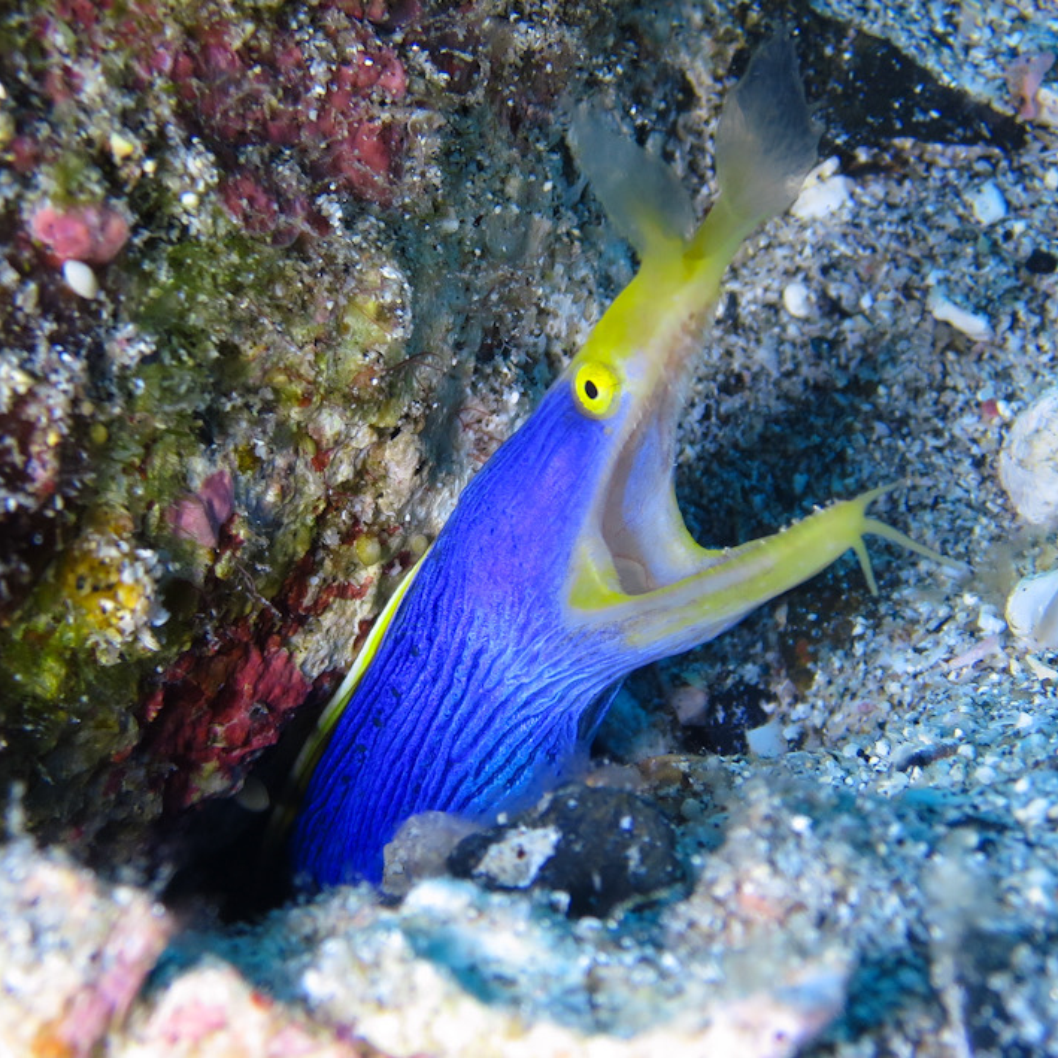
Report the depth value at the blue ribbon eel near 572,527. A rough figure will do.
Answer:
11 centimetres from the camera.
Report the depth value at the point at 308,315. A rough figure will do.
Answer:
10 centimetres from the camera.
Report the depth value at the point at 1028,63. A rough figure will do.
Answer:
15 centimetres from the camera.
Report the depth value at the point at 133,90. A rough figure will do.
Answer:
9 centimetres from the camera.
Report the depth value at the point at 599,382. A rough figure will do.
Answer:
10 centimetres from the camera.
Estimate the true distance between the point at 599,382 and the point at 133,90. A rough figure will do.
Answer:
The distance is about 5 centimetres.
